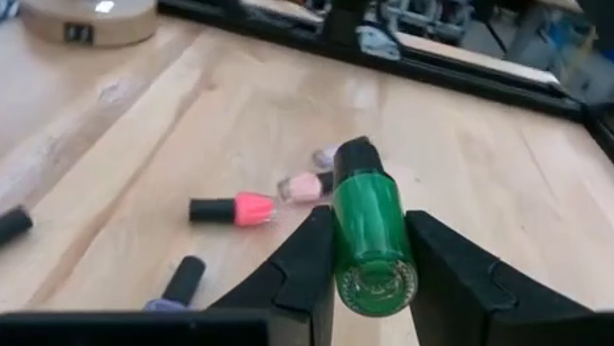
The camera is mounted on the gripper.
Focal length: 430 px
### What's the depth to the green nail polish bottle near 368,236 in centimetres? A rough figure will do. Number only.
9

### camera to point 172,166 distance pls
(in centimetres) A rough figure will do. Number only.
34

### What distance separates point 470,217 from the camera in centimetres? A rough figure will do. Number only.
37

### Could you estimate how far point 155,21 is from the camera in centimetres? A rough figure will do. Number only.
51

### Which is closest to the camera between point 37,103 and point 268,74?
point 37,103

